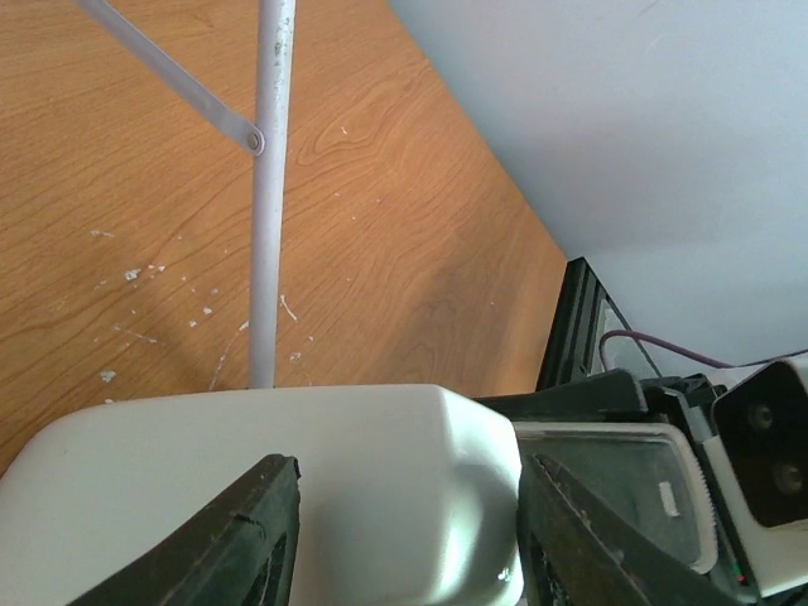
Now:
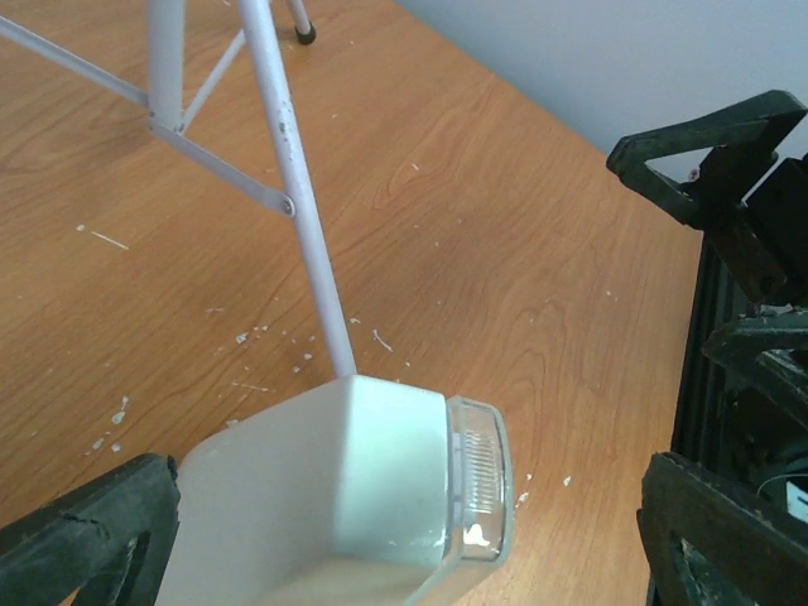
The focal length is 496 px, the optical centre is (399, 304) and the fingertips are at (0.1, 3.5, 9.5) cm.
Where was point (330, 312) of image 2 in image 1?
[267, 271]
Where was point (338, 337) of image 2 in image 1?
[269, 300]
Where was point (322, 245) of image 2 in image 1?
[280, 195]
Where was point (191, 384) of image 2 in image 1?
[59, 319]
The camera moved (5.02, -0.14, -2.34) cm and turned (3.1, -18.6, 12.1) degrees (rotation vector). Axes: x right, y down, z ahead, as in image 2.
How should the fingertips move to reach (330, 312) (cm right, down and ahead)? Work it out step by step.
In image 1: (267, 271)
Lens distortion: small
Corrected for the turn = (267, 271) rotated by (-3.1, 18.6, -12.1) degrees = (429, 309)
Disparity in x = 429 − 330 = 99 px
Pixels from centre = 429 − 399 = 30 px
Depth = (focal length × move right − pixels from centre × move ahead) / disparity = (496 × 5.02 − 30 × (-2.34)) / 99 = (2489.92 − (-70.2)) / 99 = 2560.12 / 99 = 25.9 cm
Right of the camera = (x − centre x) × depth / focal length = (330 − 399) × 25.9 / 496 = -3.6 cm
Down from the camera = (y − centre y) × depth / focal length = (312 − 304) × 25.9 / 496 = 0.4 cm
From the fingertips = (right, down, depth) − fingertips = (-3.6, 0.4, 25.9) − (0.1, 3.5, 9.5) = (-3.7, -3.1, 16.4) cm
Between the fingers? no
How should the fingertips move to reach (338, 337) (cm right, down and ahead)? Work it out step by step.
In image 1: (269, 300)
Lens distortion: small
Corrected for the turn = (269, 300) rotated by (-3.1, 18.6, -12.1) degrees = (437, 336)
Disparity in x = 437 − 338 = 99 px
Pixels from centre = 437 − 399 = 38 px
Depth = (focal length × move right − pixels from centre × move ahead) / disparity = (496 × 5.02 − 38 × (-2.34)) / 99 = (2489.92 − (-88.92)) / 99 = 2578.84 / 99 = 26.0 cm
Right of the camera = (x − centre x) × depth / focal length = (338 − 399) × 26.0 / 496 = -3.2 cm
Down from the camera = (y − centre y) × depth / focal length = (337 − 304) × 26.0 / 496 = 1.7 cm
From the fingertips = (right, down, depth) − fingertips = (-3.2, 1.7, 26.0) − (0.1, 3.5, 9.5) = (-3.3, -1.8, 16.5) cm
Between the fingers? no
